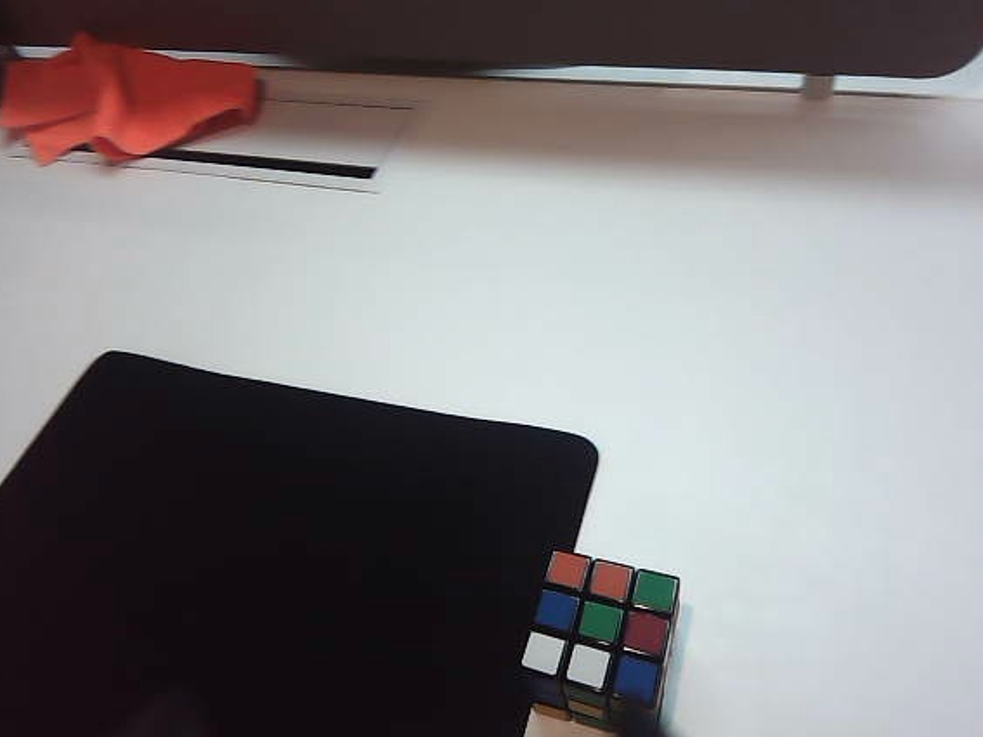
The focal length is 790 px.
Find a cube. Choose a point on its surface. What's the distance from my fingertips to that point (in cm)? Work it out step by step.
Where the fingertips would meet: at (409, 720), depth ~ 9.6 cm
Cube: at (605, 614), depth ~ 33.4 cm
Ahead = object depth - fingertip depth = 33.4 - 9.6 = 23.8 cm
Right of the fingertips ~ 6.1 cm
Down from the fingertips ~ 4.8 cm
Total distance = sqrt(ahead**2 + right**2 + down**2) = sqrt(23.8**2 + 6.1**2 + 4.8**2) = 25.0 cm
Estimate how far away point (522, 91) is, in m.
0.674
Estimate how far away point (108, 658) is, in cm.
42.1
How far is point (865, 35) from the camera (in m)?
0.546
